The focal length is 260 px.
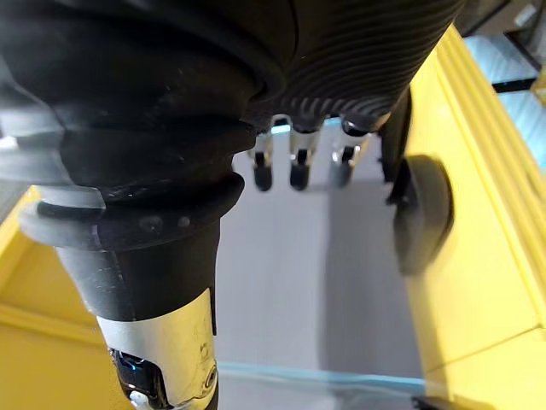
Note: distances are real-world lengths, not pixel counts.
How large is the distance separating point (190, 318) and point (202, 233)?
0.108ft

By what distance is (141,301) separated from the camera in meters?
0.078

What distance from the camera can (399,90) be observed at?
0.092 metres

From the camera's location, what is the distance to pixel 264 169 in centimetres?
17.5

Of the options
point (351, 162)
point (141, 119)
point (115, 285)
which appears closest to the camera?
point (141, 119)

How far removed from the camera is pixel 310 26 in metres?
0.060

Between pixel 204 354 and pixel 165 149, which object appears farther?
pixel 204 354

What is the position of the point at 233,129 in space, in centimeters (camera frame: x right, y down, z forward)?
(-0.9, -2.3, 6.9)

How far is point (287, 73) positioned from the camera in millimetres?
75

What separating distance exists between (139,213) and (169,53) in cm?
3.4

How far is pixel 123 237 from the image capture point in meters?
0.061

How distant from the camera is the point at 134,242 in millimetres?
62

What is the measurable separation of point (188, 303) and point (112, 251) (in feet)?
0.103

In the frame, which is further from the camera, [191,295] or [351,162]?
[351,162]

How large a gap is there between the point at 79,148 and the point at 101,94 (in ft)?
0.039

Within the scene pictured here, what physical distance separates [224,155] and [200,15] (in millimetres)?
29

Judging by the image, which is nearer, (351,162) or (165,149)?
(165,149)

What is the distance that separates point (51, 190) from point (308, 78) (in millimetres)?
75

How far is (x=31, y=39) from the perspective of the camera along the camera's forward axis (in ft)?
0.131

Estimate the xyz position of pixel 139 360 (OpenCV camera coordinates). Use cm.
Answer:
(-4.3, 4.9, 8.8)

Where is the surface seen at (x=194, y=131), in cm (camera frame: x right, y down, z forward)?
(-1.6, -1.9, 5.8)

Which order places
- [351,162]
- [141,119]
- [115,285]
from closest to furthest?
[141,119] → [115,285] → [351,162]

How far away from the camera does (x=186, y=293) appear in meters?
0.084
